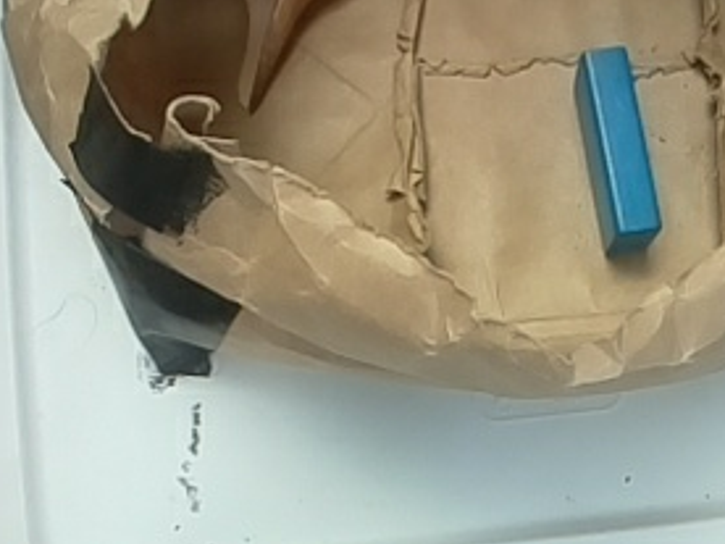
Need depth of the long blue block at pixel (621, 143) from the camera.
Roughly 27.6 centimeters from the viewpoint.
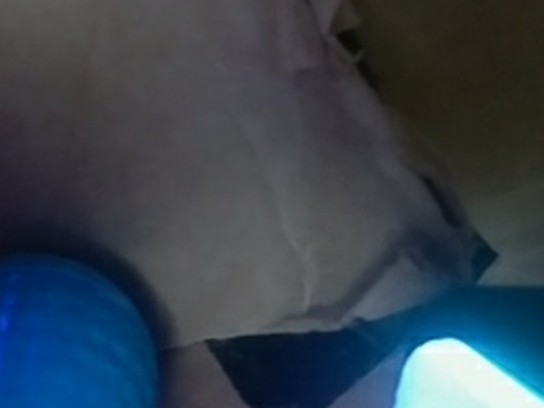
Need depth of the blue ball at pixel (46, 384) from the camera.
Roughly 9.4 centimeters from the viewpoint.
